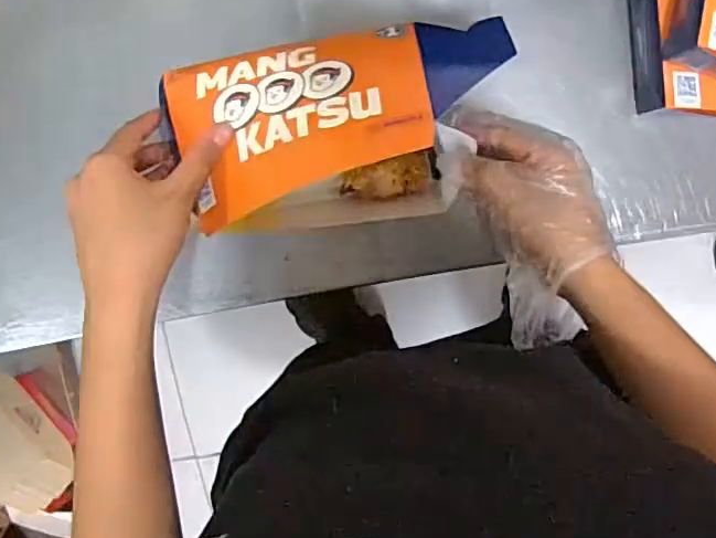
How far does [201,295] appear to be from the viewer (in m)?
0.521

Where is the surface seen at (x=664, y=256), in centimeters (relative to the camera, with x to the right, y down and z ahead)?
(66.3, -3.5, 137.4)

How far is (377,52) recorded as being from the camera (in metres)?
0.398

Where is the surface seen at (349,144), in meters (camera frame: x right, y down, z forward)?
(-0.005, -0.069, 0.377)

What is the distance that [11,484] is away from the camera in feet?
3.321

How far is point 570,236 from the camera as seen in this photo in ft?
1.316

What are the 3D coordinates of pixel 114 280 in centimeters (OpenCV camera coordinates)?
(-13.4, 0.5, 35.8)

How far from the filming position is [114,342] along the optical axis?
35.6cm

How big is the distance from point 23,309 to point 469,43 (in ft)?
1.371

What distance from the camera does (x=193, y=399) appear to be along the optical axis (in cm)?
147.3

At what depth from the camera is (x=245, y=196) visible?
0.400m

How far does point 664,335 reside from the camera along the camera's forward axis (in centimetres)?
37.5

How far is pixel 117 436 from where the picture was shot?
0.353m
